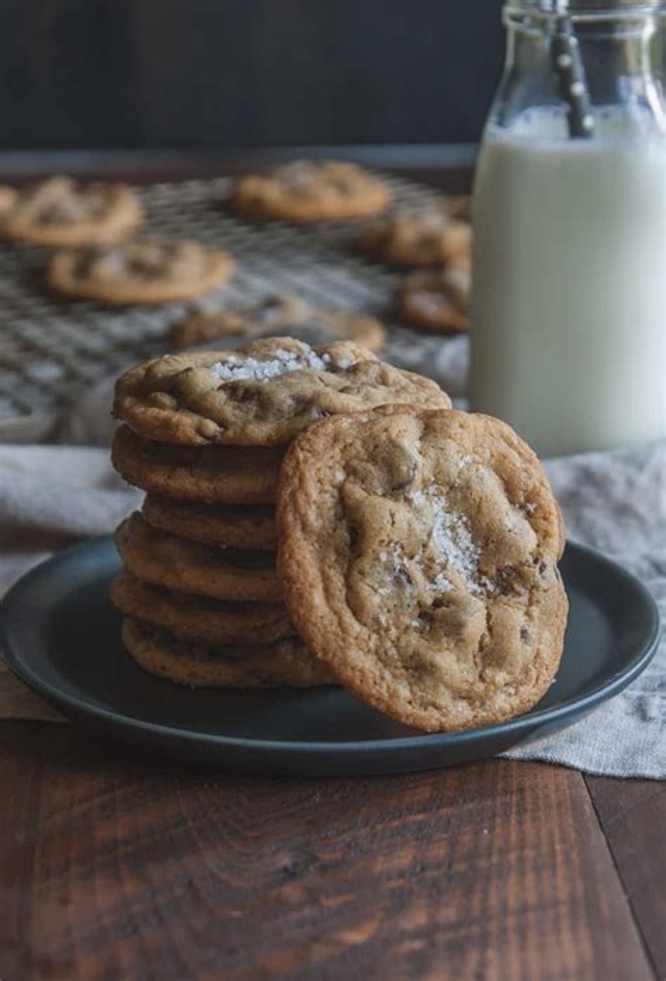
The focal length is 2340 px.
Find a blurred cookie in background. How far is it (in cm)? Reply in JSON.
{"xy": [277, 323], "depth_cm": 97.5}
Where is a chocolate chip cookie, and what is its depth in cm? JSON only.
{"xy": [260, 391], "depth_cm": 62.4}
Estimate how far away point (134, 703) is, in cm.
63.4
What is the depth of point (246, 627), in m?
0.631
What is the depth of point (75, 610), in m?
0.688
